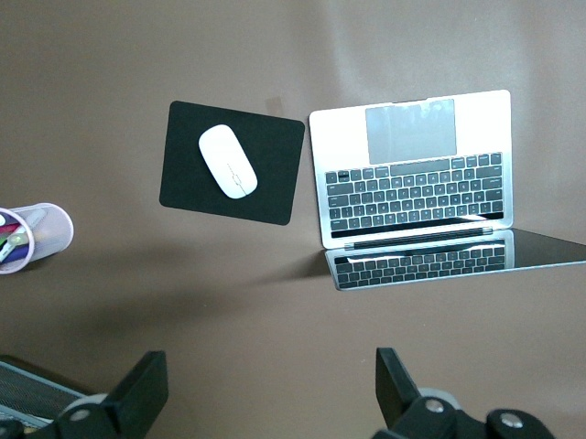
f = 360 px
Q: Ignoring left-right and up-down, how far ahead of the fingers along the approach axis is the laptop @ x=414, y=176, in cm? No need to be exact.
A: Roughly 39 cm.
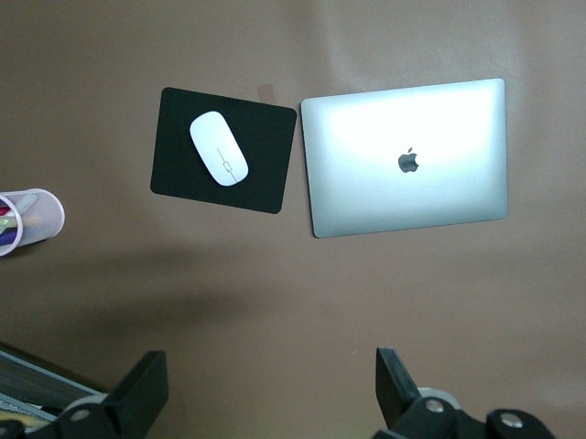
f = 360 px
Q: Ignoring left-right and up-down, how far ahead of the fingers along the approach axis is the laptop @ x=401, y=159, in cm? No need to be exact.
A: Roughly 38 cm.
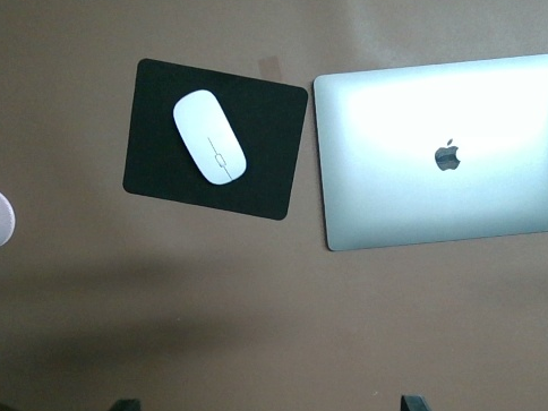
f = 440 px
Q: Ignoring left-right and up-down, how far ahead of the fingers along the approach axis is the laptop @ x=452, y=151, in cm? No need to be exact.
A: Roughly 38 cm.
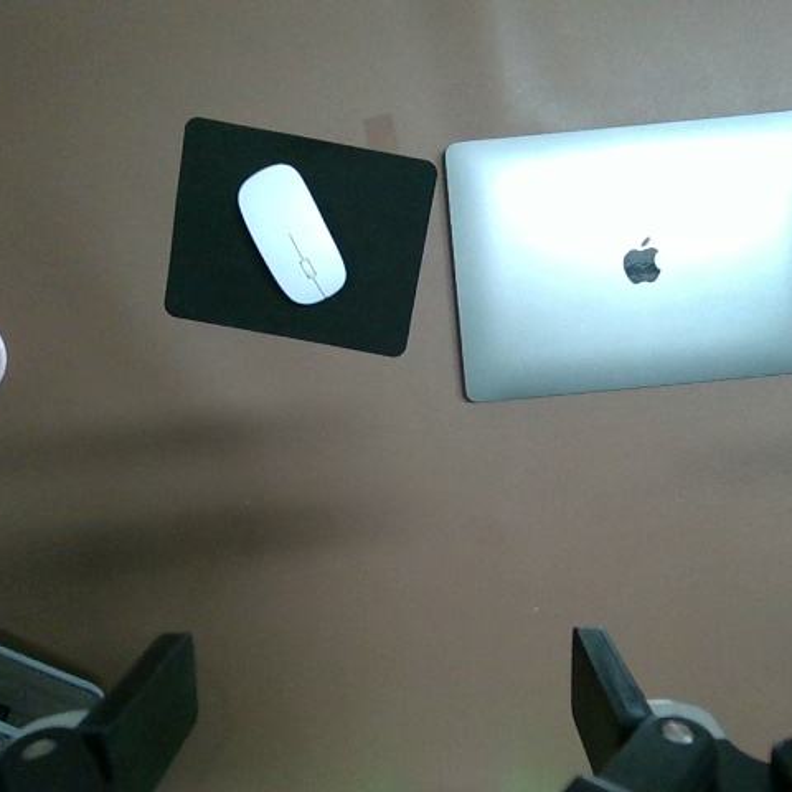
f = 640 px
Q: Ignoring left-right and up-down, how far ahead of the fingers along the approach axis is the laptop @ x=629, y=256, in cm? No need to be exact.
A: Roughly 37 cm.
